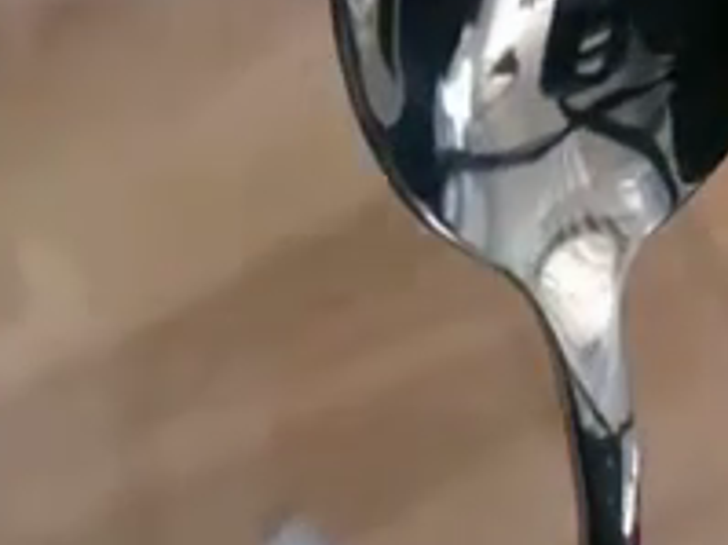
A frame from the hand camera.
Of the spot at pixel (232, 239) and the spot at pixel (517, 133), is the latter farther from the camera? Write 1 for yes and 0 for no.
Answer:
0
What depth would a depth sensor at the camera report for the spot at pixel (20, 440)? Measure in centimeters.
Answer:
about 22.2 cm
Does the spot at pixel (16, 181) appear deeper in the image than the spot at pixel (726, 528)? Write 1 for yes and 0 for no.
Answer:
0
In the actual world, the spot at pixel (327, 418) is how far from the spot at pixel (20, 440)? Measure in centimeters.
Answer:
about 5.6 cm
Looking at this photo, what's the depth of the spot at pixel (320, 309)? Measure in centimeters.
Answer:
about 22.7 cm
